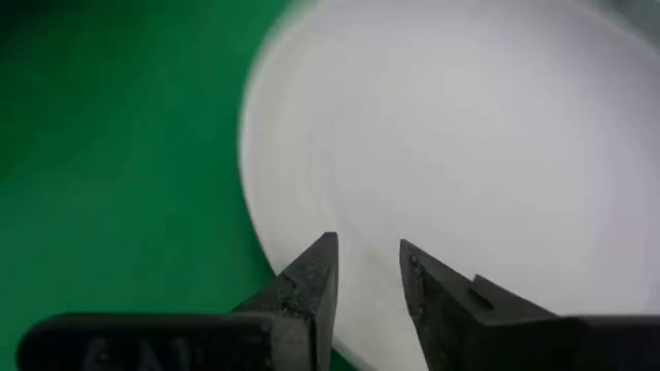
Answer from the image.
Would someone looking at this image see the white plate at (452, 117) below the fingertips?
No.
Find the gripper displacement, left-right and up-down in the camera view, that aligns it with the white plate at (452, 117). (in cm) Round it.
5 centimeters right, 3 centimeters up.
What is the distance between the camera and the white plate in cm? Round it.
~16 centimeters.
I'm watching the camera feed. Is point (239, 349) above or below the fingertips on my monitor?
Below.
